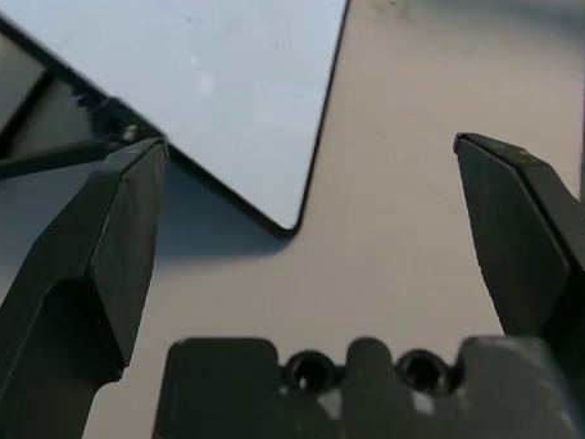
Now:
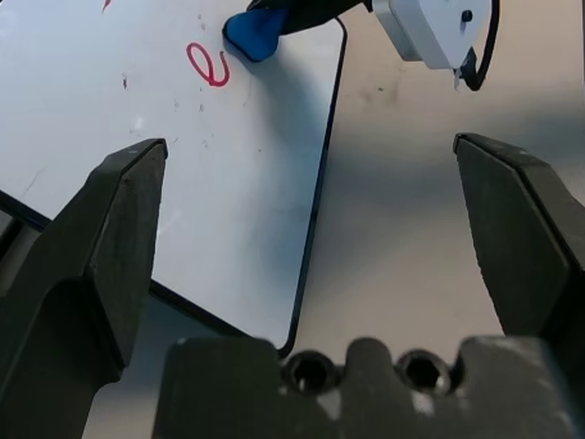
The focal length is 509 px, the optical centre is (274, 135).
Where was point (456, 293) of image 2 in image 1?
[453, 193]
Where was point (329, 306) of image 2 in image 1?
[334, 196]
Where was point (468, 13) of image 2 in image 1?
moved
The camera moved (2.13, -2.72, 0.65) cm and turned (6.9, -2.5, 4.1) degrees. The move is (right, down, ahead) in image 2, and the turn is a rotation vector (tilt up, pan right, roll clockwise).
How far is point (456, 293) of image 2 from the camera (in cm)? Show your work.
Match in image 1: (453, 193)
Lens distortion: small
Corrected for the turn = (453, 193) rotated by (-6.9, 2.5, -4.1) degrees = (488, 243)
Disparity in y = 243 - 293 = -50 px
Pixels from centre = 243 - 135 = 108 px
Depth = (focal length * move down - pixels from centre * move ahead) / disparity = (509 * (-2.72) - 108 * 0.65) / (-50) = (-1384.48 - 70.2) / (-50) = -1454.68 / (-50) = 29.1 cm
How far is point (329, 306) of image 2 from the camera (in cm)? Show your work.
Match in image 1: (334, 196)
Lens distortion: small
Corrected for the turn = (334, 196) rotated by (-6.9, 2.5, -4.1) degrees = (365, 255)
Disparity in y = 255 - 306 = -51 px
Pixels from centre = 255 - 135 = 120 px
Depth = (focal length * move down - pixels from centre * move ahead) / disparity = (509 * (-2.72) - 120 * 0.65) / (-51) = (-1384.48 - 78) / (-51) = -1462.48 / (-51) = 28.7 cm
